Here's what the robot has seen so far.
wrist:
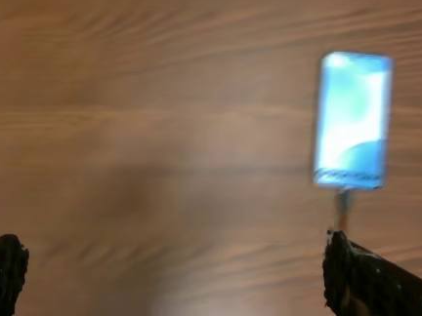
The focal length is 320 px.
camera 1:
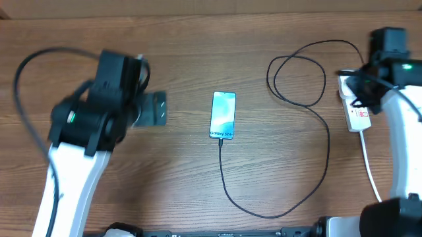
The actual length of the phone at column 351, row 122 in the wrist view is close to 0.17 m.
